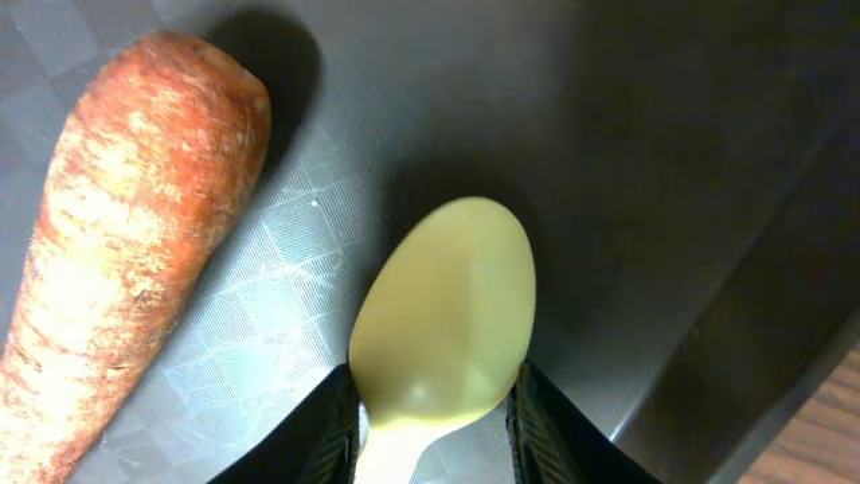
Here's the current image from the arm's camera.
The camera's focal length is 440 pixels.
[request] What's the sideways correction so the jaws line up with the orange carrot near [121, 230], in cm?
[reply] left 4.3
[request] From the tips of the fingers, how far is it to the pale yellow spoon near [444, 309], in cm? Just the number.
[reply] 2.6
